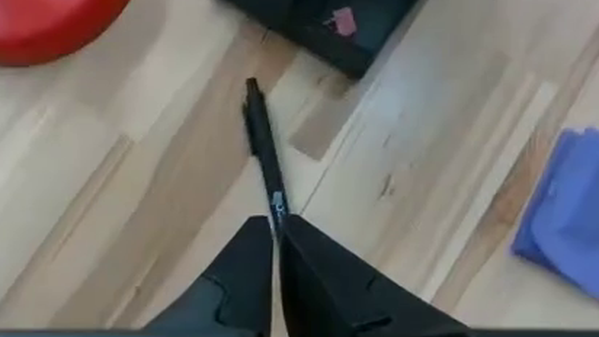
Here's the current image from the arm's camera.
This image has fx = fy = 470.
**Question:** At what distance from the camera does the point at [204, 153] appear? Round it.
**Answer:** 26 cm

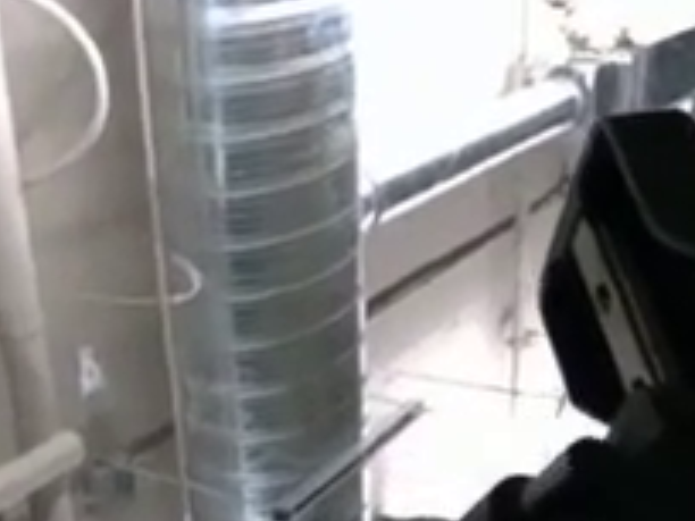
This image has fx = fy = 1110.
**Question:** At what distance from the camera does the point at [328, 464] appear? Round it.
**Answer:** 309 cm

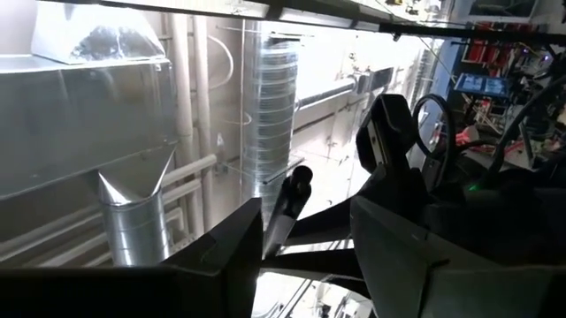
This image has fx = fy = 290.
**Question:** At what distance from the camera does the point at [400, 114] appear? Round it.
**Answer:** 18 cm

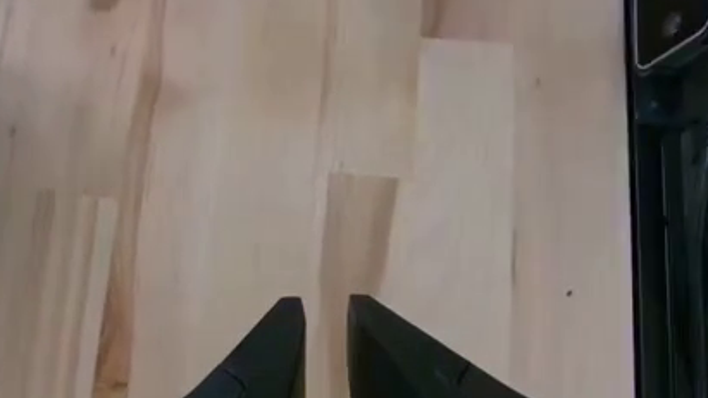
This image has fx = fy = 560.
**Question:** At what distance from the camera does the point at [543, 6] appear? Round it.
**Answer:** 28 cm

